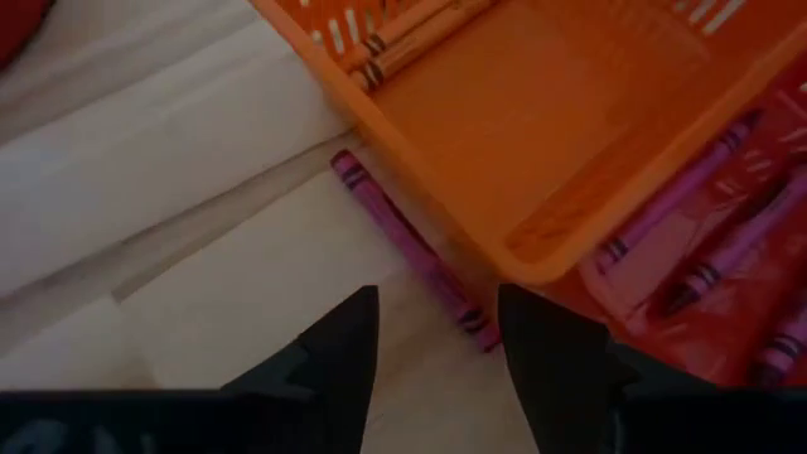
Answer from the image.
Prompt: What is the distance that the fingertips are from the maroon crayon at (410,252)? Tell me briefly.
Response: Roughly 2.8 centimeters.

